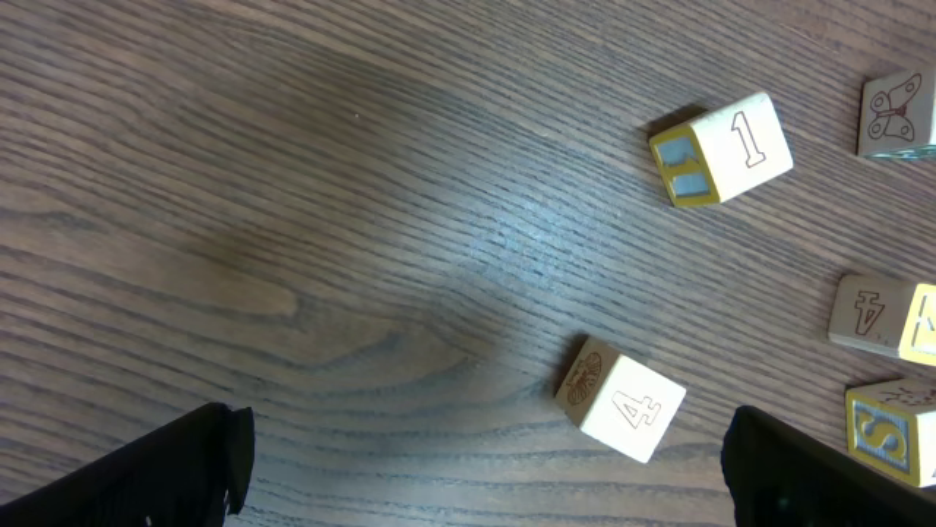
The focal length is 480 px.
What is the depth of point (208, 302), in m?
0.170
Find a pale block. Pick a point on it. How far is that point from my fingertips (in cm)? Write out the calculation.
Where the fingertips would meet: pixel (464, 433), depth ~ 9.5 cm
Pale block: pixel (619, 400), depth ~ 16.2 cm
Forward = object depth - fingertip depth = 16.2 - 9.5 = 6.7 cm
Right of the fingertips ~ 5.2 cm
Down from the fingertips ~ 1.3 cm
Distance = sqrt(forward**2 + right**2 + down**2) = sqrt(6.7**2 + 5.2**2 + 1.3**2) = 8.6 cm
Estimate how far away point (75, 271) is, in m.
0.164
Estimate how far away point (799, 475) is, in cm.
6.9
